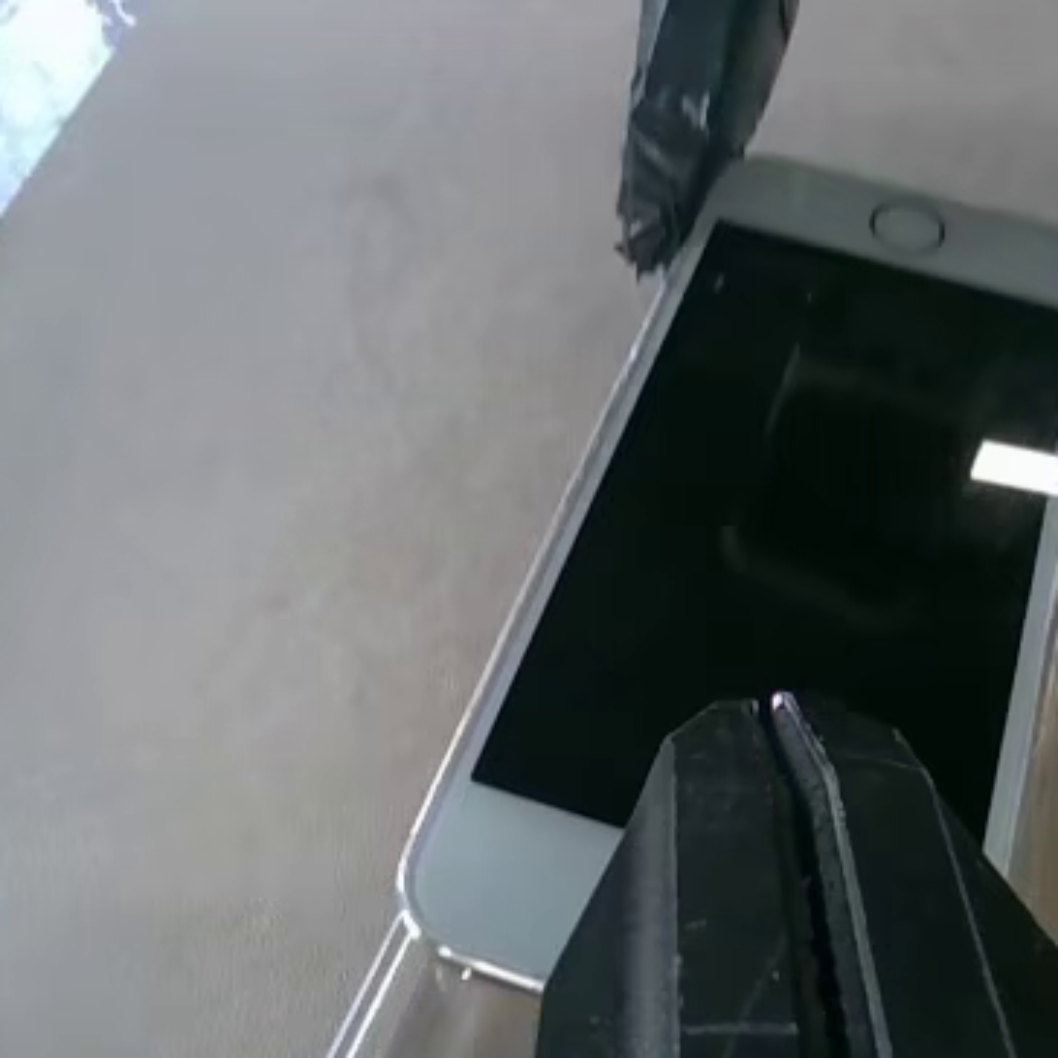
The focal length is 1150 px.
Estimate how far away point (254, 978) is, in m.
0.11
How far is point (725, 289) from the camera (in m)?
0.14
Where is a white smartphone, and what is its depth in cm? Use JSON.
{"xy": [818, 504], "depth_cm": 12.6}
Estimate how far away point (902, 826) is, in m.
0.07
